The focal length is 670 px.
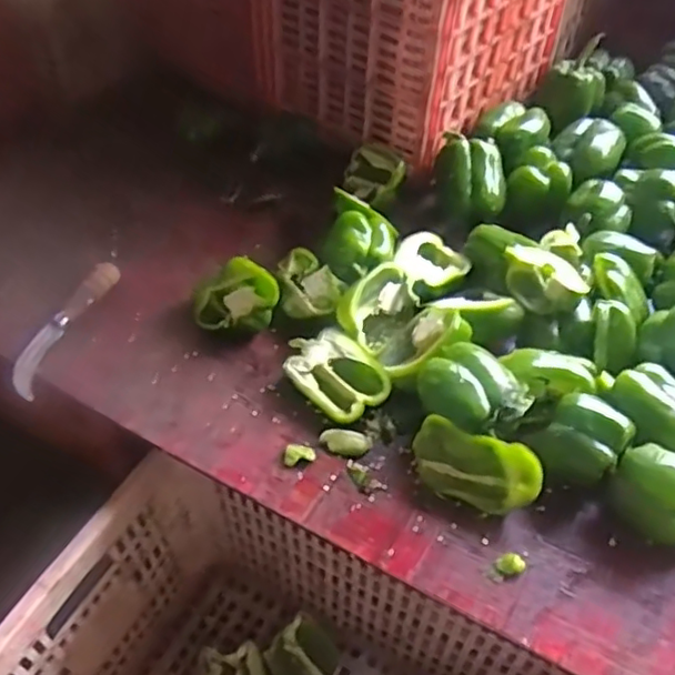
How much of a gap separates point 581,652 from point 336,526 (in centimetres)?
22.2

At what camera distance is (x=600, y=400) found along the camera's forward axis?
62.1 centimetres

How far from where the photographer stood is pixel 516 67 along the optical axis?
109.8 centimetres

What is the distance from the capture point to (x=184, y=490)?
2.749ft

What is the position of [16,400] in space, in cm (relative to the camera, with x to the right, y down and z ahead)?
(-74.9, 14.7, 154.4)

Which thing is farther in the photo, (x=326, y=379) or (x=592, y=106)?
(x=592, y=106)

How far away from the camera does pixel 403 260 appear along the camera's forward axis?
31.96 inches

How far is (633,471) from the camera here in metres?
0.583

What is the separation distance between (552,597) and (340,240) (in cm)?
47.3

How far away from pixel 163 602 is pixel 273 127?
737 millimetres

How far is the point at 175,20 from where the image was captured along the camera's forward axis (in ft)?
3.943

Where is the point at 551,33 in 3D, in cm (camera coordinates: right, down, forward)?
(35.8, -50.8, 115.0)

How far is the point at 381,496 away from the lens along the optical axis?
619 millimetres

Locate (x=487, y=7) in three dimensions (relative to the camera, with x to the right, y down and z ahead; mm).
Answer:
(199, -436, 909)

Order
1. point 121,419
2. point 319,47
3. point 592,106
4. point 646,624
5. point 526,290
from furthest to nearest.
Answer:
point 592,106
point 319,47
point 526,290
point 121,419
point 646,624

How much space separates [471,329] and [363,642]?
1.495 ft

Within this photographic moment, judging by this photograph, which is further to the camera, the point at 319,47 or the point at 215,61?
the point at 215,61

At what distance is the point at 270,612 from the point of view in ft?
3.121

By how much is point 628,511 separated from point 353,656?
46.5 cm

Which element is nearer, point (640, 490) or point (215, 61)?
point (640, 490)

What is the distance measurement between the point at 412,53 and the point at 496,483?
608 millimetres

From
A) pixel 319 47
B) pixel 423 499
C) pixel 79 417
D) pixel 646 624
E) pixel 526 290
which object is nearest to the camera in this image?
pixel 646 624

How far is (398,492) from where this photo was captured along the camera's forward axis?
2.043 ft
